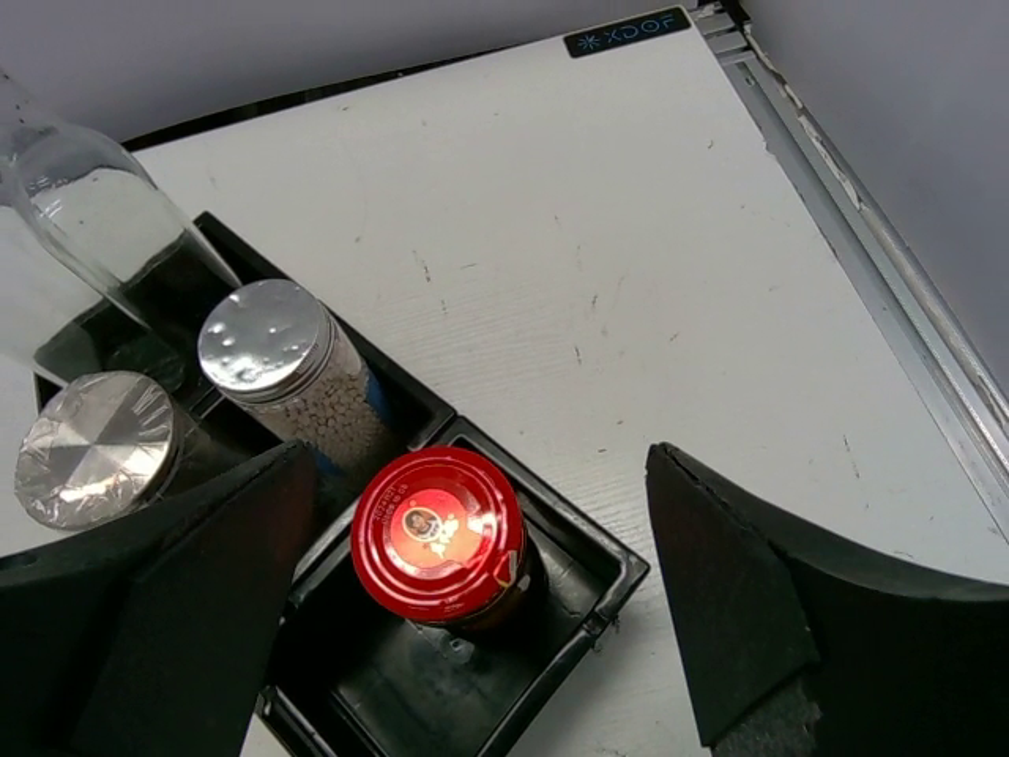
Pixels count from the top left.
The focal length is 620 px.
A gripper closing on the red lid needs an opening of about 65 millimetres.
The camera depth at the shaker at (111, 448) is 246 millimetres.
Between the red lid and the small dark label, the one that comes first in depth is the red lid.
